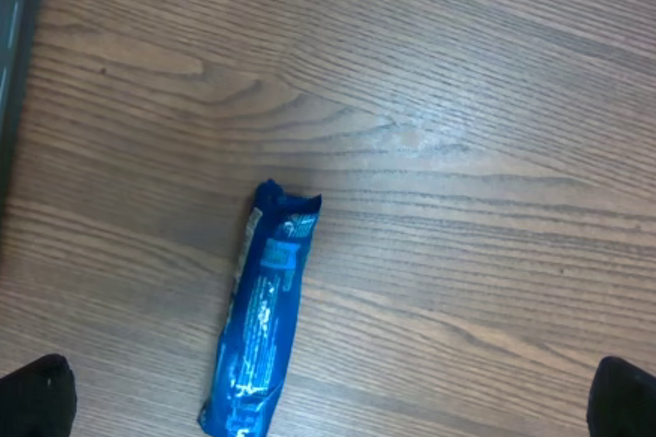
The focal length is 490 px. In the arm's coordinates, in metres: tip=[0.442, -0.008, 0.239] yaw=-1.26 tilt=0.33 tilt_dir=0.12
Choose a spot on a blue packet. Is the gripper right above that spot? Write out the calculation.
Blue packet: pixel (284, 215)
Going straight down, the gripper lands at: (301, 223)
Gap right in the picture ≈ -0.011 m
Gap up in the picture ≈ 0.005 m
Picture right, in the arm's axes = (cos(yaw), sin(yaw)) = (cos(-1.26), sin(-1.26)) = (0.306, -0.952)
Picture up, in the arm's axes = (-sin(yaw), cos(yaw)) = (0.952, 0.306)
Move = gap right × picture right + gap up × picture up = -0.011 × (0.306, -0.952) + 0.005 × (0.952, 0.306) = (0.001, 0.012) m
Target = tip + move = (0.442, -0.008) + (0.001, 0.012) = (0.443, 0.004) m
Distance to move = √(0.001² + 0.012²) = 0.012 m
Lined up (within 0.02 m)? 0.012 < 0.02, so yes
